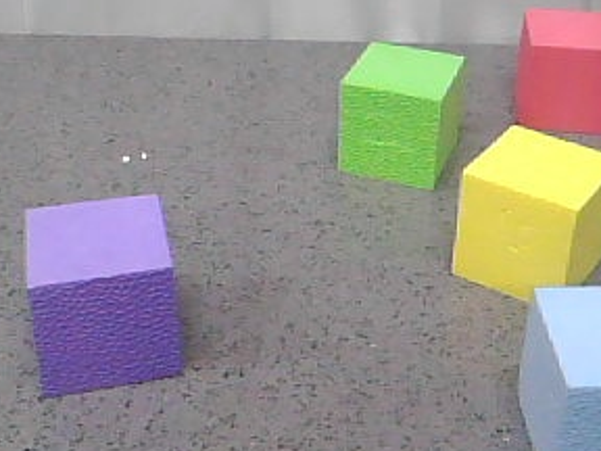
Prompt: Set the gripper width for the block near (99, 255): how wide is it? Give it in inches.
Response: ~2.3 in.

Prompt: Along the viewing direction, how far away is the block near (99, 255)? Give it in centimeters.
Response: ~43.2 cm.

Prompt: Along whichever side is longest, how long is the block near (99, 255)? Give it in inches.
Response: ~3.2 in.

